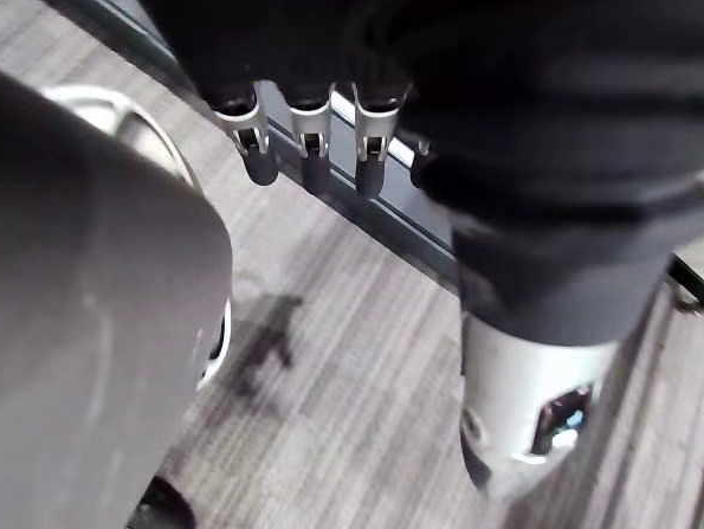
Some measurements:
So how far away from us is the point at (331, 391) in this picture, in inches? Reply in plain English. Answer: The camera is separated from the point at (331, 391) by 23in.
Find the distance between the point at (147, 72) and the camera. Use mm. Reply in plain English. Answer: From the lens, the point at (147, 72) is about 607mm away.
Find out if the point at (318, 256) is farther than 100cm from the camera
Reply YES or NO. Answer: NO.
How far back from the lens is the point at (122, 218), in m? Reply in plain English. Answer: The range from the camera to the point at (122, 218) is 0.10m.
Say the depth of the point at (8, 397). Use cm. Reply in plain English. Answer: The z-distance from the camera to the point at (8, 397) is 7cm.
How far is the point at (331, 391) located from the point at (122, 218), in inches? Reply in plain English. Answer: As the crow flies, the point at (331, 391) to the point at (122, 218) is 21in.
